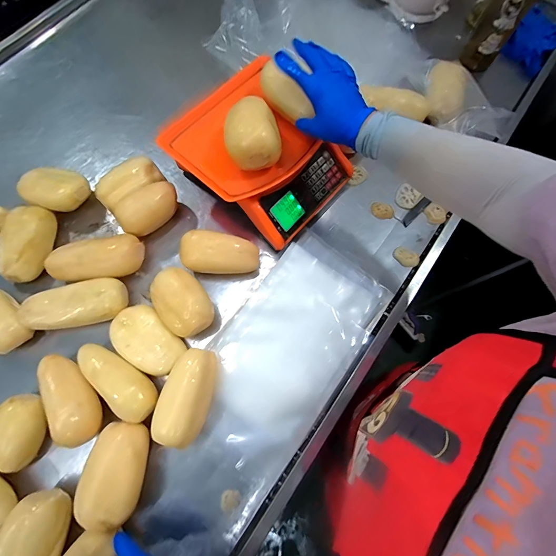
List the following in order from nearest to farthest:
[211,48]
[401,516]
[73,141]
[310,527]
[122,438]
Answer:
1. [401,516]
2. [122,438]
3. [73,141]
4. [211,48]
5. [310,527]

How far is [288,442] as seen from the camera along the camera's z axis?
1.682 feet

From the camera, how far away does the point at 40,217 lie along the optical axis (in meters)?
0.57

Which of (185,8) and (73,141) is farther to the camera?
(185,8)

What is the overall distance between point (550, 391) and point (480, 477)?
7.6 cm

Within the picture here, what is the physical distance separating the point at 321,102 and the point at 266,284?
0.31m

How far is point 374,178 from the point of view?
0.65 meters

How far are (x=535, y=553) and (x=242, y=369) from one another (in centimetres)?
42.0

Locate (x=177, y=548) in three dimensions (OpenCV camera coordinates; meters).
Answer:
(-0.157, 0.422, 0.480)

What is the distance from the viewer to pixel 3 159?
0.66 m

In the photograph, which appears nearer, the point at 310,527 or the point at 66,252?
the point at 66,252

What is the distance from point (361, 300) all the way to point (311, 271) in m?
0.11

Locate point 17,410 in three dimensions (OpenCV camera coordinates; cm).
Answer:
(-40.4, 20.6, 47.5)

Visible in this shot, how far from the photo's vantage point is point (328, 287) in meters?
0.58

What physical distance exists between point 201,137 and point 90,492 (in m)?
0.57

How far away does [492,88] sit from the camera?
2.638ft

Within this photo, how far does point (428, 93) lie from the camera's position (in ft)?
2.12

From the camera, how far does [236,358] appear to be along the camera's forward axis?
1.775 feet

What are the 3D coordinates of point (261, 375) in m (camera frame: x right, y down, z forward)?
(-0.028, 0.172, 0.541)

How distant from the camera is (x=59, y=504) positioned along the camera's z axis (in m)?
0.45

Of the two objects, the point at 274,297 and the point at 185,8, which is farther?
the point at 185,8

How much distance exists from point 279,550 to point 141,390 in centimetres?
103.1

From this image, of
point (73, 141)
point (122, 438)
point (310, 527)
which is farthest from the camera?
point (310, 527)
